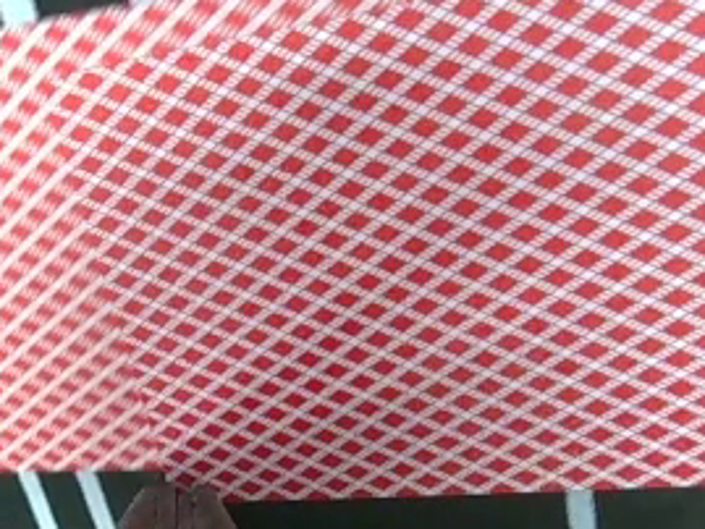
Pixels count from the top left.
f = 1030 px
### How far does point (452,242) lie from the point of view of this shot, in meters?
0.123 m

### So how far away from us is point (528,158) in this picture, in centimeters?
11.8 cm

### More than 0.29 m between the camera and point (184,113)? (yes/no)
No

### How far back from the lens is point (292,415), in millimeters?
137 mm

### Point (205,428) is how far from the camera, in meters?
0.140 m

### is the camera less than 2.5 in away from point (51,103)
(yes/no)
No

